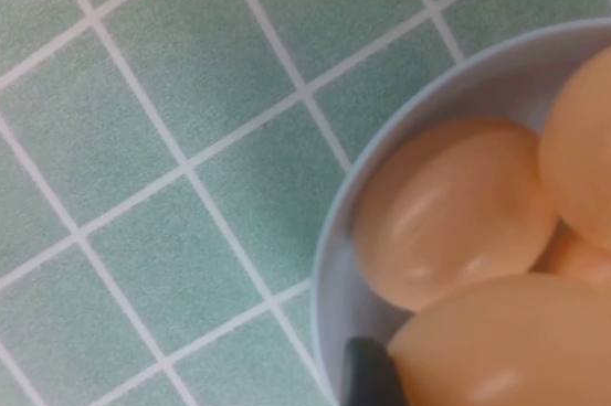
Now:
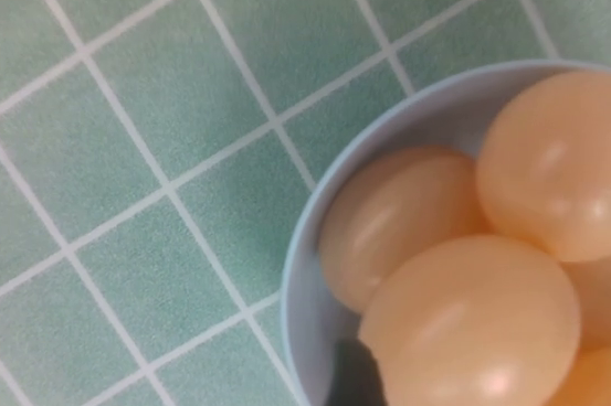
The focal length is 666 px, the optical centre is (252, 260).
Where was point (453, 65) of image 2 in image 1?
[506, 26]
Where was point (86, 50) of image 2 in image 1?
[96, 14]
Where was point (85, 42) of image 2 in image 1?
[95, 6]
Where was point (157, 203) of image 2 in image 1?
[174, 183]
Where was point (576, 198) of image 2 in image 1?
out of view
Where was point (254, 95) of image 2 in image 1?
[281, 62]
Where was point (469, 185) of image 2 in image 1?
[528, 162]
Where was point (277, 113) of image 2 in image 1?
[307, 81]
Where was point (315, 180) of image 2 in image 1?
[349, 156]
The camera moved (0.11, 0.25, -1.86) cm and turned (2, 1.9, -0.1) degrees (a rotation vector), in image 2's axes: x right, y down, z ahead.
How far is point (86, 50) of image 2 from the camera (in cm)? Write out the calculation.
Same point in image 1: (96, 14)
Lens distortion: small
Corrected for the turn = (96, 14) rotated by (-2, -1.9, 0.1) degrees = (75, 38)
Shift in y = 38 − 50 = -12 px
Pixels from centre = 38 − 260 = -222 px
Depth = (focal length × move down − pixels from centre × move ahead) ÷ shift = (666 × 0.25 − (-222) × (-1.86)) ÷ (-12) = (166.5 − 412.92) ÷ (-12) = -246.42 ÷ (-12) = 20.5 cm
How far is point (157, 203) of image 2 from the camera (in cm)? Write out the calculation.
Same point in image 1: (174, 183)
Lens distortion: small
Corrected for the turn = (174, 183) rotated by (-2, -1.9, 0.1) degrees = (152, 206)
Shift in x = 152 − 157 = -5 px, too small to triangulate
Estimated depth ≈ 21.4 cm
